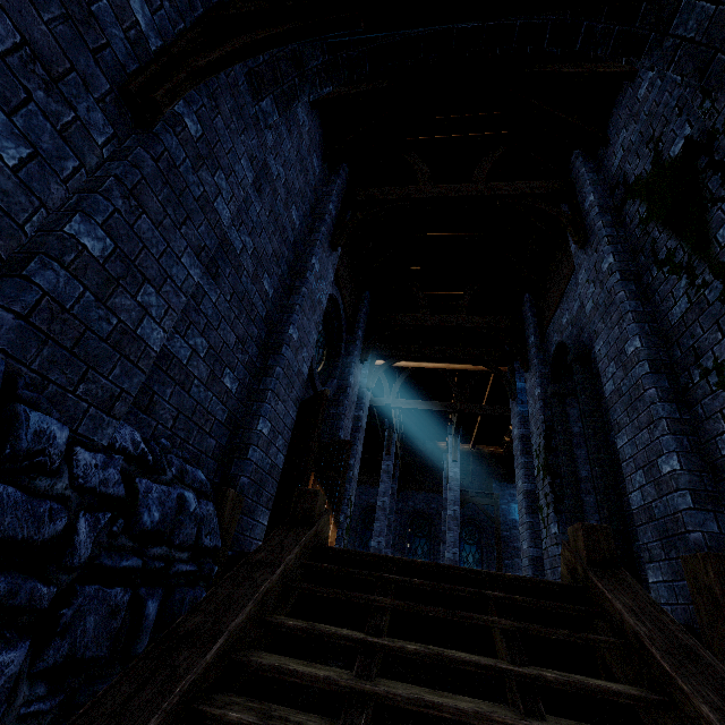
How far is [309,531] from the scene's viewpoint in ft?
12.4

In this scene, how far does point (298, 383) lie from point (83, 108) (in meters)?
4.01

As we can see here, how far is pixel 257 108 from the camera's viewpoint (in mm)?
3969

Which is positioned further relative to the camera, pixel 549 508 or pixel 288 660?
pixel 549 508

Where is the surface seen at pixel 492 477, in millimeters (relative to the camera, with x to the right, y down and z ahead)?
(8291, 7350, 23172)

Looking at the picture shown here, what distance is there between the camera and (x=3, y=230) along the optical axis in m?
1.73

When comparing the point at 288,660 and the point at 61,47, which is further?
the point at 288,660

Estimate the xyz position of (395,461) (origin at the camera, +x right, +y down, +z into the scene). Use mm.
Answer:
(1911, 5670, 20734)

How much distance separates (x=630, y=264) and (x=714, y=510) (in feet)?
10.8

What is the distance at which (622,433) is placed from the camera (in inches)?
181

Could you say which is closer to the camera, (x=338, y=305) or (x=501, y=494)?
(x=338, y=305)

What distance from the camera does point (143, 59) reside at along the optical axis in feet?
8.09

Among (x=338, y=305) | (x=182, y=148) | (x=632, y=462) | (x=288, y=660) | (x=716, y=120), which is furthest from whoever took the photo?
(x=338, y=305)

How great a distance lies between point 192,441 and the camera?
3.62 metres

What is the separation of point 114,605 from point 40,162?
2491 millimetres

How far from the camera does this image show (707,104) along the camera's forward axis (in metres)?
3.40

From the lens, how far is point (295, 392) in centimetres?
549

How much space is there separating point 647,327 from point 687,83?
8.23 ft

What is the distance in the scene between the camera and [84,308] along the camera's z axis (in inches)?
84.4

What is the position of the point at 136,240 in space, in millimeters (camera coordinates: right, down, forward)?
(-1550, -835, 2486)

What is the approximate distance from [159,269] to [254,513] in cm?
305

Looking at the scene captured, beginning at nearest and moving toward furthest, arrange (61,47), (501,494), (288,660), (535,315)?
(61,47), (288,660), (535,315), (501,494)

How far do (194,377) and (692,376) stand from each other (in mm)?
5156
